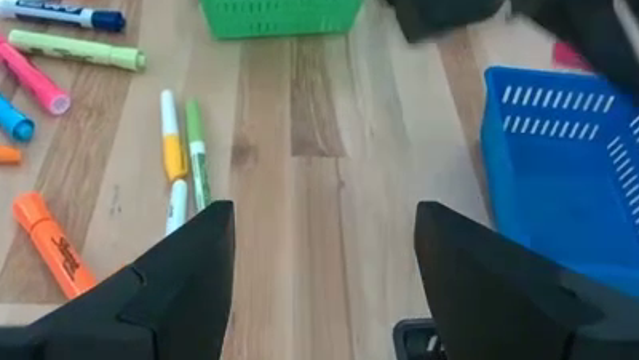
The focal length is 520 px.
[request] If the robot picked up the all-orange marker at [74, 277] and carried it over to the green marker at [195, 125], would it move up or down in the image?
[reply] up
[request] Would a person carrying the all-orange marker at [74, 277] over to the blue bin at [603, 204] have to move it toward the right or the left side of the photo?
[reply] right
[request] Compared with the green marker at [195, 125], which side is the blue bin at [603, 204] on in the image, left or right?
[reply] right
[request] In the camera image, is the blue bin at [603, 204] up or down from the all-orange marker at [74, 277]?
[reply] up
